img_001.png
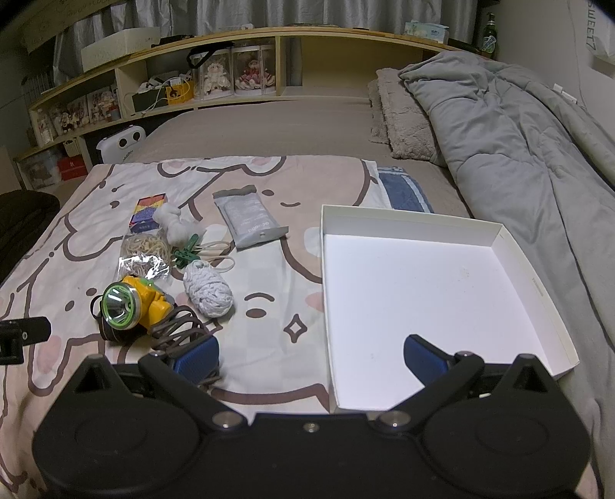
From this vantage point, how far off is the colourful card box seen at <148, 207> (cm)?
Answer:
Around 44.9 cm
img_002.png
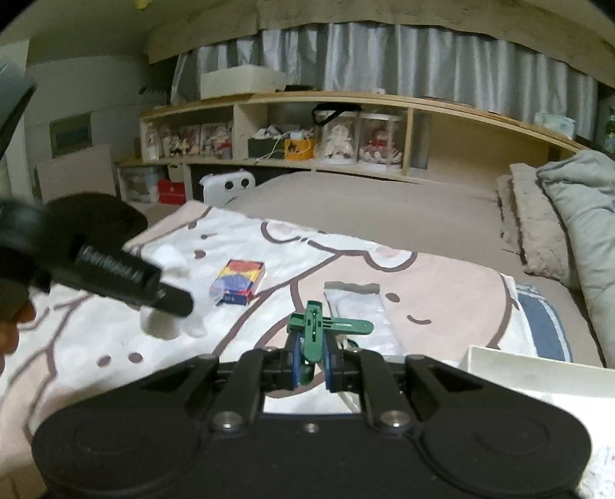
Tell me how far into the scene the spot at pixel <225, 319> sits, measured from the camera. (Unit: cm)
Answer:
Around 34.7 cm
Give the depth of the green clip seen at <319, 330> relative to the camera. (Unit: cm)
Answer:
Around 13.0 cm
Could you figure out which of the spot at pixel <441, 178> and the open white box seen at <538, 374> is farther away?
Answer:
The spot at pixel <441, 178>
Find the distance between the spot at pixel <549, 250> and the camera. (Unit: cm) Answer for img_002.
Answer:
Around 48.0 cm
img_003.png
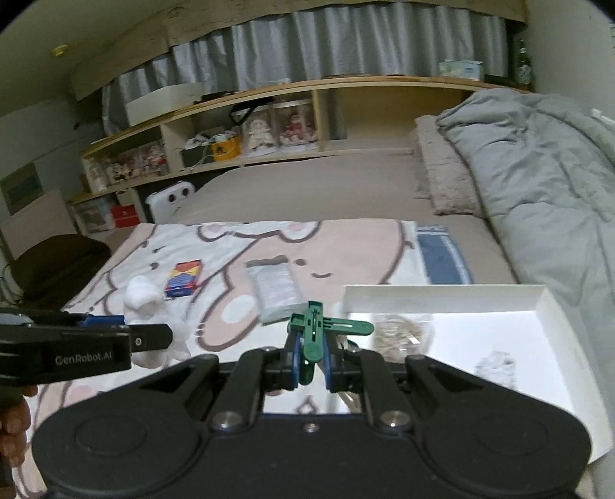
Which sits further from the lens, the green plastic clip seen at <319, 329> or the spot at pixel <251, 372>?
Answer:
The green plastic clip seen at <319, 329>
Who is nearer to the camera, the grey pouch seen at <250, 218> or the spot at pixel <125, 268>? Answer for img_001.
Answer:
The spot at pixel <125, 268>
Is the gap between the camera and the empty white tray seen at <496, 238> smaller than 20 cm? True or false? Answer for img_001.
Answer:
False
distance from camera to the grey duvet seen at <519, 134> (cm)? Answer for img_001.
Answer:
Around 48.8 cm
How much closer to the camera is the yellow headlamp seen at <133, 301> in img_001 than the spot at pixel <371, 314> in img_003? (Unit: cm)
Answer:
14.0 cm
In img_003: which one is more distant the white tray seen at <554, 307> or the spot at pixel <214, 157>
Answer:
The spot at pixel <214, 157>
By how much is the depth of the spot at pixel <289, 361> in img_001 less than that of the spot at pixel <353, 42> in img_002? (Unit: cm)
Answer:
69.0 cm
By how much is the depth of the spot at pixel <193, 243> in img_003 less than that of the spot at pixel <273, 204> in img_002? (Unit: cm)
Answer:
10.8 cm
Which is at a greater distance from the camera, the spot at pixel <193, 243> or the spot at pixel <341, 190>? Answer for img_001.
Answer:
The spot at pixel <341, 190>
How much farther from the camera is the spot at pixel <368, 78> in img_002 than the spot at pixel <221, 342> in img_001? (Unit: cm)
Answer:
75.5 cm
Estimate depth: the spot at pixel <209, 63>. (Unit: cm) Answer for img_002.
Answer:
Around 123.6 cm
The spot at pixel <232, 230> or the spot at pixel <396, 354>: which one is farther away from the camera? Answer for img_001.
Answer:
The spot at pixel <232, 230>
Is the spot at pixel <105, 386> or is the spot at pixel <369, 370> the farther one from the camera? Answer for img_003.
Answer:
The spot at pixel <105, 386>
